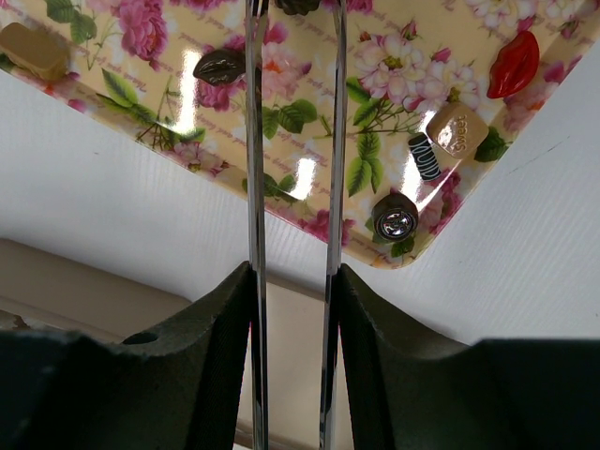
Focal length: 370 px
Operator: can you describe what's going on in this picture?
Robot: a gripper with two long shiny metal fingers is reaching over a flower-patterned tray on a pale surface. several small candy-like pieces are scattered on the tray, some shaped like lips and others rounder or blocky. there's a plain beige object lying near the bottom of the view.
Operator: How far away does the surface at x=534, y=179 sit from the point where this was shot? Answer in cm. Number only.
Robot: 21.4
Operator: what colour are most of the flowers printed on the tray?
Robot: mostly pink
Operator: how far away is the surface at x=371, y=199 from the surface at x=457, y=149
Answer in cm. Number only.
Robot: 5.7
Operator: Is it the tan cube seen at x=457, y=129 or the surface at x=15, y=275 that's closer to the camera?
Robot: tan cube seen at x=457, y=129
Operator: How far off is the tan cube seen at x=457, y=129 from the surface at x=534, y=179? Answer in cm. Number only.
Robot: 6.2
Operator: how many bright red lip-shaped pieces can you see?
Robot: there's just one bright red lip-shaped piece.
